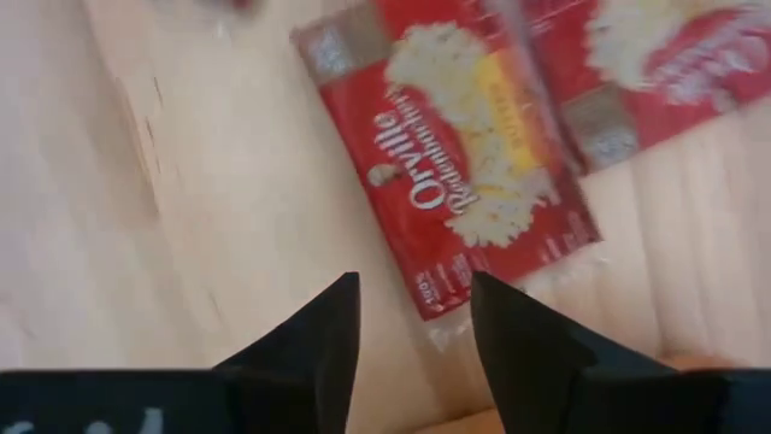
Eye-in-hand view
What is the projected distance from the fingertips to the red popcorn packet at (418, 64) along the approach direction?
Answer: about 4.7 in
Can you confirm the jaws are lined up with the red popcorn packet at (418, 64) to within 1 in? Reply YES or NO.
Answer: NO
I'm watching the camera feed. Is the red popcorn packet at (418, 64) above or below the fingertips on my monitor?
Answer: above
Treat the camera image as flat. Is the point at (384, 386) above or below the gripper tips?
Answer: below
